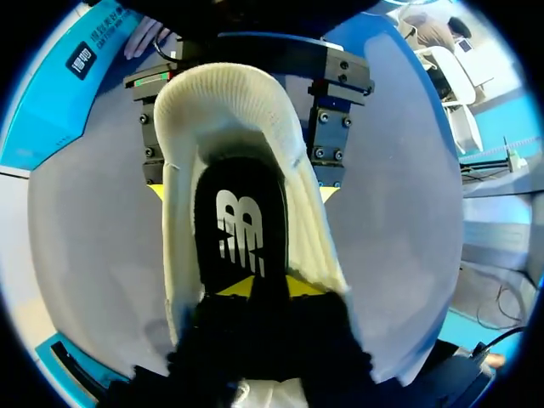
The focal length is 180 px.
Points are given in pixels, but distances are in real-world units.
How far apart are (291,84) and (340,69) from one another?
12.5cm

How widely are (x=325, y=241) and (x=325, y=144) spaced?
53 mm

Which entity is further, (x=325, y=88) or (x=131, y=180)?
(x=131, y=180)

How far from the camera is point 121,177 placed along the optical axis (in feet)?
0.46

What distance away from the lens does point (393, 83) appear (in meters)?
0.18

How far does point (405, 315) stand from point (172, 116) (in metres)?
0.32

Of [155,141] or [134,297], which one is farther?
[134,297]

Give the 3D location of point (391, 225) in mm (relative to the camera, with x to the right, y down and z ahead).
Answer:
(135, 20, 169)

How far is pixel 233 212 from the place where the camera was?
9.5cm

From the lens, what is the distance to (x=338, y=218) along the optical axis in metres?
0.16

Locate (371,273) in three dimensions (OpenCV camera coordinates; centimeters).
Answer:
(10.9, 7.1, 16.5)

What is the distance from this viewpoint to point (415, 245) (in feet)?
0.57

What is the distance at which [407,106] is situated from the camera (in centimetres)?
18.0

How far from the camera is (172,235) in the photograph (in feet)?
0.21

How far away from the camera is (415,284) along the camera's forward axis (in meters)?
0.17

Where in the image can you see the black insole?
[240,224]

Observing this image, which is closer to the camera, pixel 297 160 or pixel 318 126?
pixel 297 160

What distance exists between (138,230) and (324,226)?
168 millimetres
